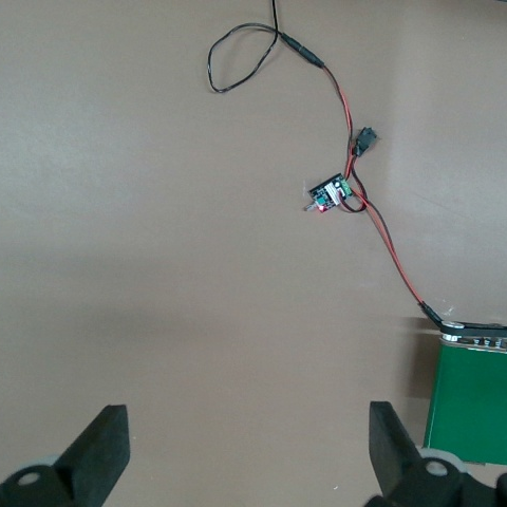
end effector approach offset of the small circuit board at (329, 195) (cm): 40.2
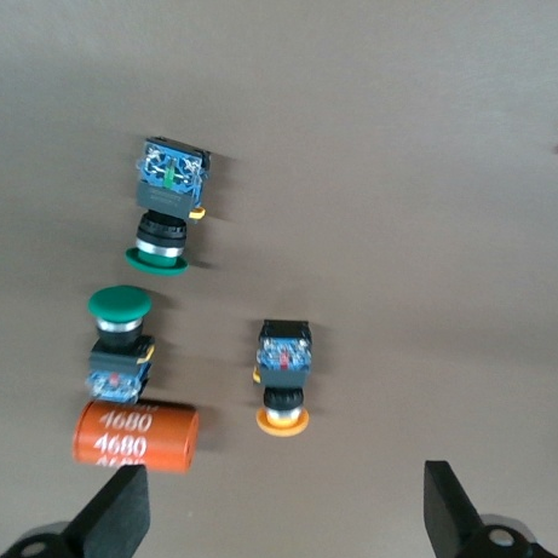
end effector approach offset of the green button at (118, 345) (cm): 15.5
